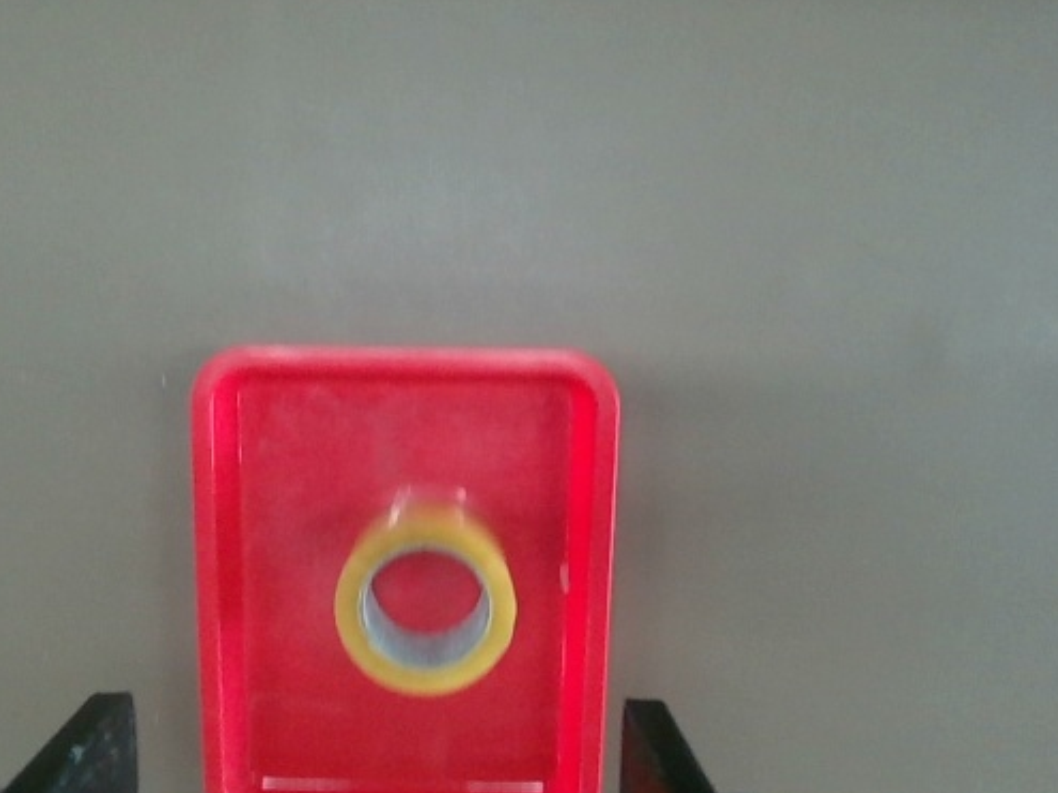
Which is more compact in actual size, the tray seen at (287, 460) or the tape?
the tape
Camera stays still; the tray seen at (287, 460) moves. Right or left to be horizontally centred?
right
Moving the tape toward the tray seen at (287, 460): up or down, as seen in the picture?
up
